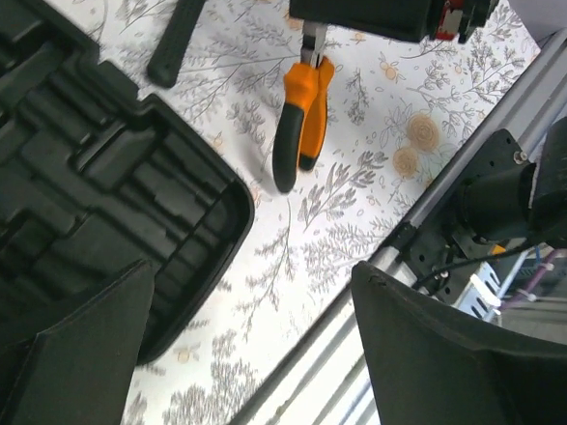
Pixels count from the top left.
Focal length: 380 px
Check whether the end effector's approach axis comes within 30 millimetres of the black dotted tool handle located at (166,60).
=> No
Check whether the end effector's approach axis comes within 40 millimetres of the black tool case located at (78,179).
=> No
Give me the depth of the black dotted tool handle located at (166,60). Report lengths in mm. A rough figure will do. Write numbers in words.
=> Two hundred sixty-three millimetres
